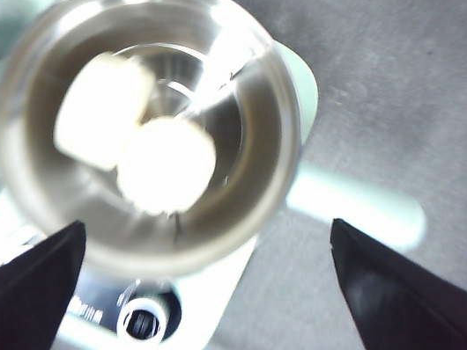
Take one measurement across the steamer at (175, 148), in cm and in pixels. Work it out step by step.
True size ≈ 14.2 cm
Opposite edges: (33, 24), (262, 224)
Size in the image = sqrt((262 - 33)^2 + (224 - 24)^2) = 304 px
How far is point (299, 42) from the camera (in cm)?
33.2
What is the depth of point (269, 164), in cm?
20.7
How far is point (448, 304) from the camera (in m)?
0.075
